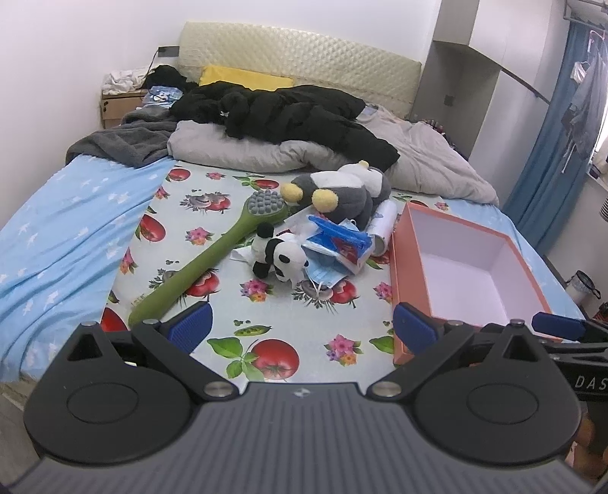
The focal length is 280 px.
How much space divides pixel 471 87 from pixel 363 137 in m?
1.79

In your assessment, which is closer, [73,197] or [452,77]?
[73,197]

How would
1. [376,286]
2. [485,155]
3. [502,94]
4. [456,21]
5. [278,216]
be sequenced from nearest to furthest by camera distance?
[376,286] → [278,216] → [456,21] → [502,94] → [485,155]

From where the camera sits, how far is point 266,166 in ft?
2.70

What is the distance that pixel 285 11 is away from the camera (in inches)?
62.10

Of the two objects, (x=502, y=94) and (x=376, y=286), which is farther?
(x=502, y=94)

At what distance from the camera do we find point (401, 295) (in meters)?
0.47

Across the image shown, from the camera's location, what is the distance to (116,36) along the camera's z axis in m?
1.21

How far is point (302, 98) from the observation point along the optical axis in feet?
3.23

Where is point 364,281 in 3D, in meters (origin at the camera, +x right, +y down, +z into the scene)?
(0.122, 0.085, 0.555)

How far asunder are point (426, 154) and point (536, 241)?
5.679 ft

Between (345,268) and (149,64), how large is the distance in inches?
83.28

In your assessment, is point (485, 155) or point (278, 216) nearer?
point (278, 216)

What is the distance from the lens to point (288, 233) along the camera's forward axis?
0.56 m

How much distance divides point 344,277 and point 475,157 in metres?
2.00

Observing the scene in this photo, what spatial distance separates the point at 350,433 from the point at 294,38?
219.2 cm

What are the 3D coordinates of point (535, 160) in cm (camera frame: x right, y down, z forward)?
(210.2, -70.3, 185.5)

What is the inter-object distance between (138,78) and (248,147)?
1.39 meters

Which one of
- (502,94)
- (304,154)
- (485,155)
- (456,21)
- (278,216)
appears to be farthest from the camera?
(485,155)

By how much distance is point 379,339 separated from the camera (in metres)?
0.44

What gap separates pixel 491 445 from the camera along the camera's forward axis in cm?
3.5

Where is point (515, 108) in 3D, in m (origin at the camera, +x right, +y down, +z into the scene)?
(1.695, -1.037, 1.616)

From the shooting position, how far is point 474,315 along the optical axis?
1.687 ft
